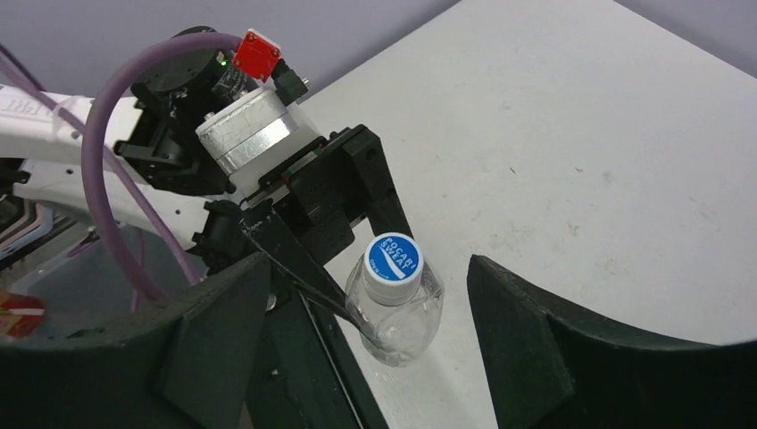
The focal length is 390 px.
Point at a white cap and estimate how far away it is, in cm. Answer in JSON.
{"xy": [393, 258], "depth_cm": 18.9}
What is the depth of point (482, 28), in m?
0.748
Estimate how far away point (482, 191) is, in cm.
59.6
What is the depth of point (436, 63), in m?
0.741
